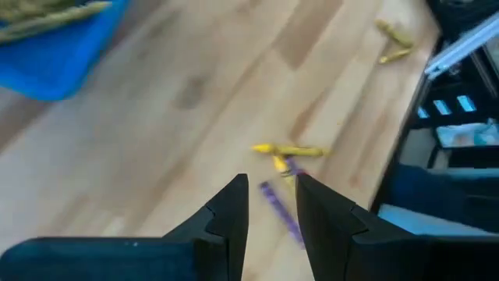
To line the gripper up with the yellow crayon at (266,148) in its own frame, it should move 0.2 inches right and 1.3 inches down.
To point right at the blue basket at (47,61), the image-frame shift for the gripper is up.
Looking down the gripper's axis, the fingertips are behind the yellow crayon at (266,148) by 5.1 inches.
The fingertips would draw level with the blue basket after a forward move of 3.1 inches.
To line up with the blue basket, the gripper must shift left.
